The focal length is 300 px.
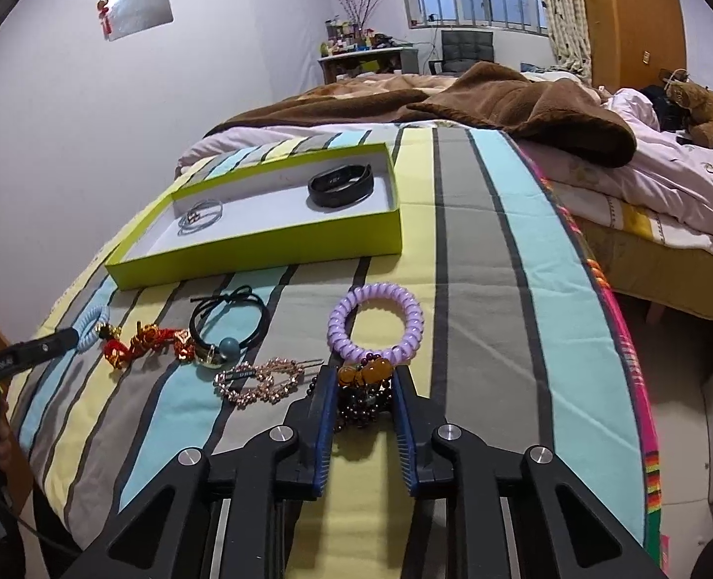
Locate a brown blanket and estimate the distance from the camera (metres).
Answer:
(511, 101), 0.501 metres

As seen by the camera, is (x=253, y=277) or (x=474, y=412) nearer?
(x=474, y=412)

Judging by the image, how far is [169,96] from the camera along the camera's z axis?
105.5 centimetres

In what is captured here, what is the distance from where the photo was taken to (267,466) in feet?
0.205

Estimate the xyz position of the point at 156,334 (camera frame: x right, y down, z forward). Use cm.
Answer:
(-12.7, 2.7, 16.1)

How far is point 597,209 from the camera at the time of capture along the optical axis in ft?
1.369

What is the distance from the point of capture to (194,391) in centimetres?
14.7

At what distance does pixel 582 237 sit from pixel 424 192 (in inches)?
5.76

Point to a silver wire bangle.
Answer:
[200,216]

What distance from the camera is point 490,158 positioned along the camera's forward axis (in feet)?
0.998

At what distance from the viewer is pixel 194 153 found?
0.721 m

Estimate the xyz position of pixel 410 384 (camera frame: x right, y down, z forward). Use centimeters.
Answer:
(1.9, 3.4, 10.4)

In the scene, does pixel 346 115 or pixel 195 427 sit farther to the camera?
pixel 346 115

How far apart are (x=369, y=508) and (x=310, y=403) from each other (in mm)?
51

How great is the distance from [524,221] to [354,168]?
0.562 feet

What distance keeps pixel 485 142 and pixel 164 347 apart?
42.5 centimetres

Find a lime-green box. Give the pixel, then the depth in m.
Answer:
[246,254], 0.207 m

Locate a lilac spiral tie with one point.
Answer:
(374, 323)

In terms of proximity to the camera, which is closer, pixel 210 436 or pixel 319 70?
pixel 210 436

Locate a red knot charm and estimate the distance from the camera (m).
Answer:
(142,345), 0.174 m

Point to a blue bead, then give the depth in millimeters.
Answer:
(229, 348), 158 millimeters

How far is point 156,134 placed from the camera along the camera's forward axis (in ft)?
3.535

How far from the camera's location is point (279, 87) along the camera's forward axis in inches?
68.33
